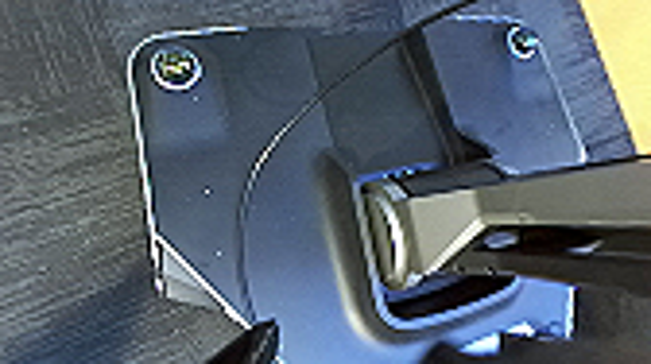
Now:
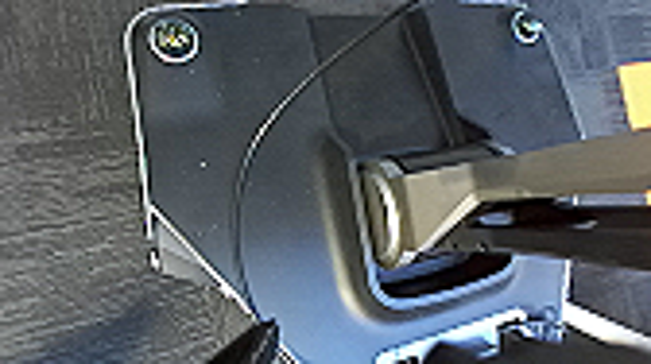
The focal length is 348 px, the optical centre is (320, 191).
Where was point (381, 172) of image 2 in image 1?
[385, 195]
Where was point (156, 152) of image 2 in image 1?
[160, 180]
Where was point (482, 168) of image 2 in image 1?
[486, 194]
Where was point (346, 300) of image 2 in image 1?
[351, 320]
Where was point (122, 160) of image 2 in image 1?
[124, 182]
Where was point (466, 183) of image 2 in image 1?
[472, 208]
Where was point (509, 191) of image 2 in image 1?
[514, 217]
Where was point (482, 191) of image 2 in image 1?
[487, 216]
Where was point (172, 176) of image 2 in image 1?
[177, 203]
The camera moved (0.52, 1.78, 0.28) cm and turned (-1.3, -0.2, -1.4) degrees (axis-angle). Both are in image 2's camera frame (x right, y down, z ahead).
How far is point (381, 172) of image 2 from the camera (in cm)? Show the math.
Match in image 1: (385, 195)
Lens distortion: small
Corrected for the turn = (385, 195) rotated by (1.3, 0.2, 1.4) degrees = (386, 189)
Disparity in y = 189 − 172 = 17 px
Pixels from centre = 189 − 191 = -2 px
Depth = (focal length × move down − pixels from centre × move ahead) / disparity = (348 × 1.78 − (-2) × 0.28) / 17 = (619.44 − (-0.56)) / 17 = 620 / 17 = 36.5 cm
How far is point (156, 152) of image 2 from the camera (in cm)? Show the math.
Match in image 1: (160, 180)
Lens distortion: small
Corrected for the turn = (160, 180) rotated by (1.3, 0.2, 1.4) degrees = (162, 168)
Disparity in y = 168 − 152 = 16 px
Pixels from centre = 168 − 191 = -23 px
Depth = (focal length × move down − pixels from centre × move ahead) / disparity = (348 × 1.78 − (-23) × 0.28) / 16 = (619.44 − (-6.44)) / 16 = 625.88 / 16 = 39.1 cm
